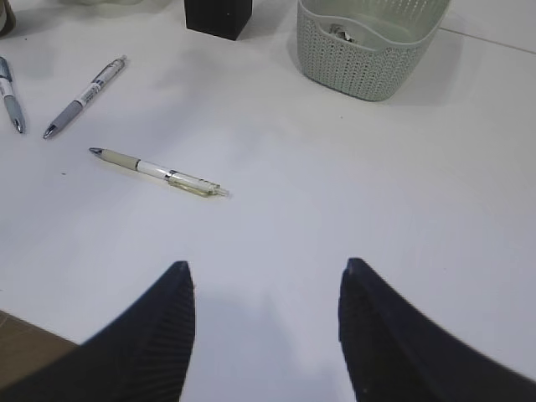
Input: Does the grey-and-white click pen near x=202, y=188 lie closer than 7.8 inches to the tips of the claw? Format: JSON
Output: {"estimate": false}
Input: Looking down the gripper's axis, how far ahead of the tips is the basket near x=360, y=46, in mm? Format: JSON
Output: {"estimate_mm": 353}
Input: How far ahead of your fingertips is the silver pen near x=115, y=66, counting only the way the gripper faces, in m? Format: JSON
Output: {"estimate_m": 0.415}
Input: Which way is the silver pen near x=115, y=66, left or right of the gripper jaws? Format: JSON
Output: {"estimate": "left"}
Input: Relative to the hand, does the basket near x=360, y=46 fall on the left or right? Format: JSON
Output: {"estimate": "right"}
